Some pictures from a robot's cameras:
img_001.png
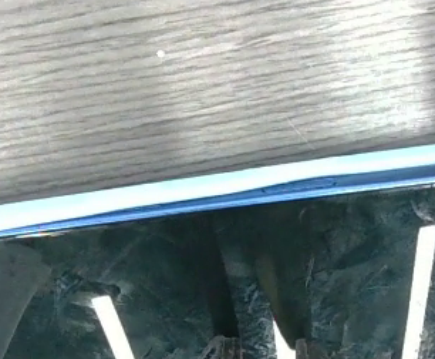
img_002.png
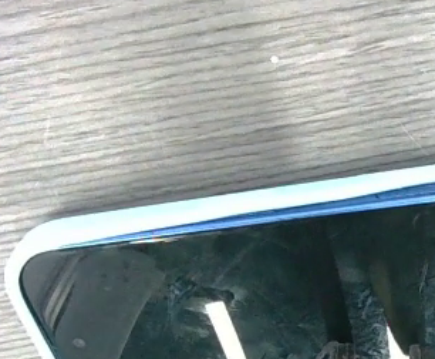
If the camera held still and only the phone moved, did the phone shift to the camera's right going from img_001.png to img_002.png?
yes
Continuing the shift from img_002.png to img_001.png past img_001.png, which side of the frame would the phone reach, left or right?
left
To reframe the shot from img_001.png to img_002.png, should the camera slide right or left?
left
